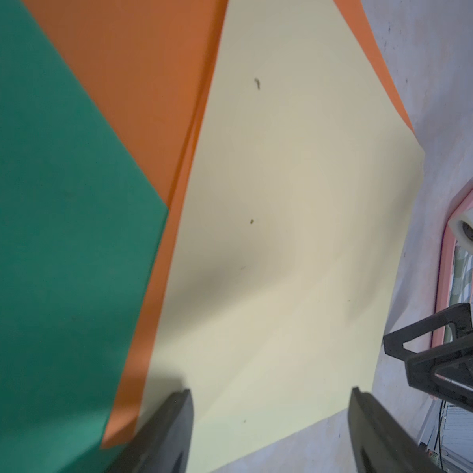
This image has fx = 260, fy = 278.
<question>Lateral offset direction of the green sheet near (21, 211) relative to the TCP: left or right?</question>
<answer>left</answer>
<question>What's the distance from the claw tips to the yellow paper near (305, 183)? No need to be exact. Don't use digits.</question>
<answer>three inches</answer>
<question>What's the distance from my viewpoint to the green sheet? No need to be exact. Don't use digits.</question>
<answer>two inches</answer>
